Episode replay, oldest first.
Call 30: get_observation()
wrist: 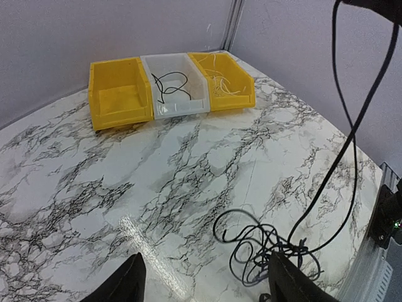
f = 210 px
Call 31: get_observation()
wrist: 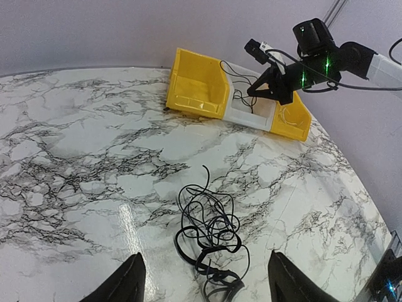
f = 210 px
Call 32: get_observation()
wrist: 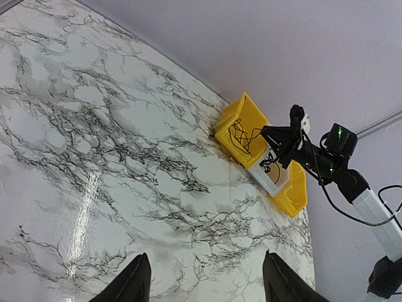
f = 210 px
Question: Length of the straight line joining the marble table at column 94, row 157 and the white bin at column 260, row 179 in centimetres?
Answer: about 39.6 cm

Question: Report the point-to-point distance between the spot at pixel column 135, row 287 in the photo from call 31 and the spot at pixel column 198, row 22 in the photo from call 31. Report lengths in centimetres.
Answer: about 58.5 cm

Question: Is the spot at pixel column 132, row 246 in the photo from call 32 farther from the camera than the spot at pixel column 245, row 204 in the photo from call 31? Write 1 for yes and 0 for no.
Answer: 0

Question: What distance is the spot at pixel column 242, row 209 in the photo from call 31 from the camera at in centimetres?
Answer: about 34.9 cm

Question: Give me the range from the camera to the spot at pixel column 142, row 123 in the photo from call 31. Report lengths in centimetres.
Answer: about 39.1 cm

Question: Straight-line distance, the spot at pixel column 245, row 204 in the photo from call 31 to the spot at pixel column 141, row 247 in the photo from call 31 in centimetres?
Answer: about 18.8 cm

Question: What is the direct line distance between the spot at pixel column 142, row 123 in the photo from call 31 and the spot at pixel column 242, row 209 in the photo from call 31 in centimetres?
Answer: about 24.1 cm

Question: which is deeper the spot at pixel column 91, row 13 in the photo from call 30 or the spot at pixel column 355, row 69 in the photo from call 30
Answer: the spot at pixel column 355, row 69 in the photo from call 30

